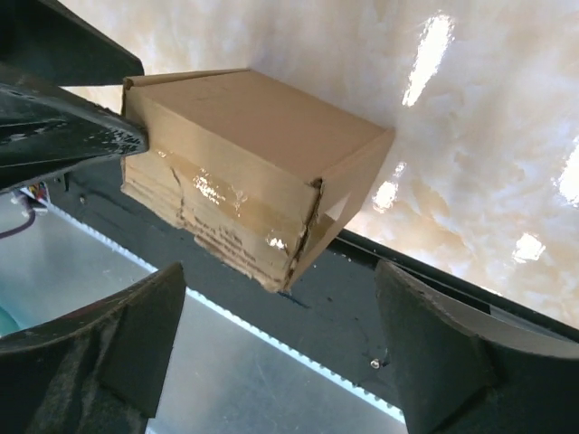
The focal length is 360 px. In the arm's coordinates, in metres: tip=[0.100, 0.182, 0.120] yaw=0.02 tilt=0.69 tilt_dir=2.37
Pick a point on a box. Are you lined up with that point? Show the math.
Box: pixel (256, 166)
Going straight down, the gripper lands at: (291, 258)
Gap right in the picture: about -0.016 m
Gap up in the picture: about 0.040 m
Picture right, in the arm's axes = (cos(yaw), sin(yaw)) = (cos(0.02), sin(0.02)) = (1.000, 0.020)
Picture up, in the arm's axes = (-sin(yaw), cos(yaw)) = (-0.020, 1.000)
Move = gap right * picture right + gap up * picture up = -0.016 * (1.000, 0.020) + 0.040 * (-0.020, 1.000) = (-0.017, 0.040) m
Goal = tip + move = (0.100, 0.182) + (-0.017, 0.040) = (0.083, 0.222) m
Length of the move = sqrt((-0.017)^2 + 0.040^2) = 0.043 m
Lined up (within 0.02 m)? 0.043 >= 0.02, so no
